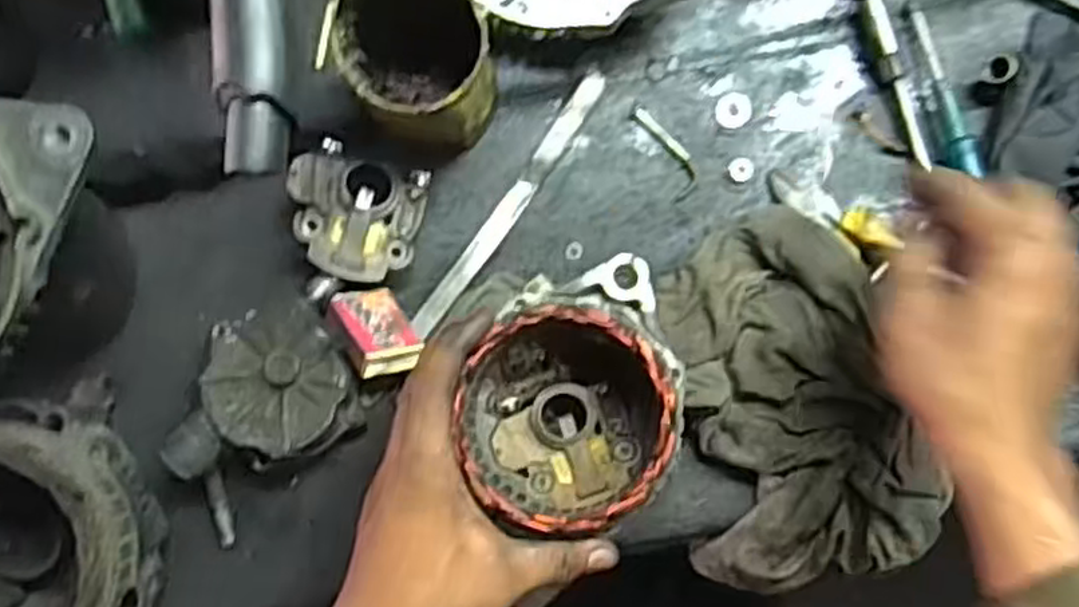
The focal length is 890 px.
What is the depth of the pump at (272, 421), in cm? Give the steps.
Opposite edges: (174, 478), (333, 335)
True size ≈ 12.5 cm
Size in the image = √((333 - 174)² + (478 - 335)²) = 214 px
Depth = focal length × true size / size in the image = 890 × 12.5 / 214 = 52.0 cm
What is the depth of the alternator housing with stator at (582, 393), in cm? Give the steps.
Opposite edges: (579, 281), (579, 539)
True size ≈ 13.7 cm
Size in the image = 539 - 281 = 258 px
Depth = focal length × true size / size in the image = 890 × 13.7 / 258 = 47.3 cm
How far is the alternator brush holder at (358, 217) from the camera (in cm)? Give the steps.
Opposite edges: (285, 187), (429, 187)
True size ≈ 8.5 cm
Size in the image = 429 - 285 = 144 px
Depth = focal length × true size / size in the image = 890 × 8.5 / 144 = 52.5 cm
